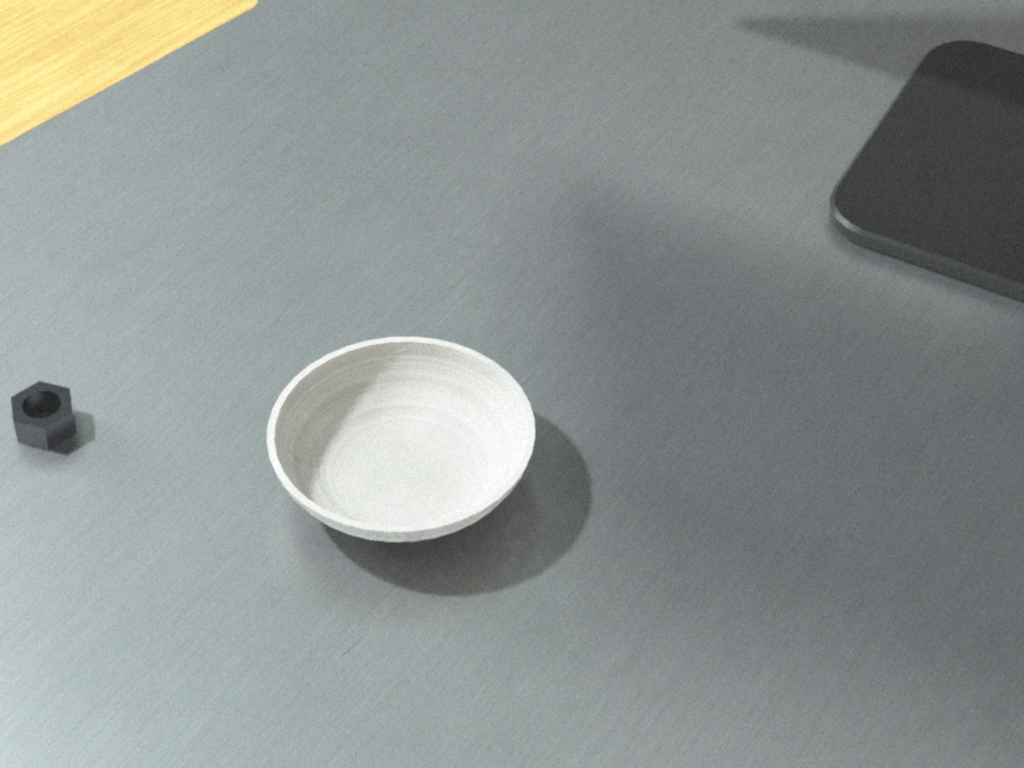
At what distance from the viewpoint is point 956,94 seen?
113.5 centimetres

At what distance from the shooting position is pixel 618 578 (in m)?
0.926

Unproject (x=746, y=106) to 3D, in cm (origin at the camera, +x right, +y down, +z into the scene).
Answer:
(12.0, -14.2, 114.4)

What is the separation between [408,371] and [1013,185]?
0.318 m

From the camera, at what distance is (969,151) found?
1.103 m

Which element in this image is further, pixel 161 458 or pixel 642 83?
pixel 642 83

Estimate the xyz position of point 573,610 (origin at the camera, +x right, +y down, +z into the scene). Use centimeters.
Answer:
(2.5, 9.2, 91.4)

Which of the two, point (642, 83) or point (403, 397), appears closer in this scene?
point (403, 397)

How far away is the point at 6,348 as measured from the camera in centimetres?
102.1

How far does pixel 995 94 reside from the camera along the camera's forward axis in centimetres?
113.5

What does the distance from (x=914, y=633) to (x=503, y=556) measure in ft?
0.561

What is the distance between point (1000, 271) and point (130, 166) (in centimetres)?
42.6

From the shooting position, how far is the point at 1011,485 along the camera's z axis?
37.86 inches

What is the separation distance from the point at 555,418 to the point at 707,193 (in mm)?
170

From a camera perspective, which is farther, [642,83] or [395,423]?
[642,83]

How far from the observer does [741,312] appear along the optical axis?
1037 millimetres

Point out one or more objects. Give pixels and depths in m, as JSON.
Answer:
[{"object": "nut", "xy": [39, 404], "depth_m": 0.988}]

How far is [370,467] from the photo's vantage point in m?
0.964
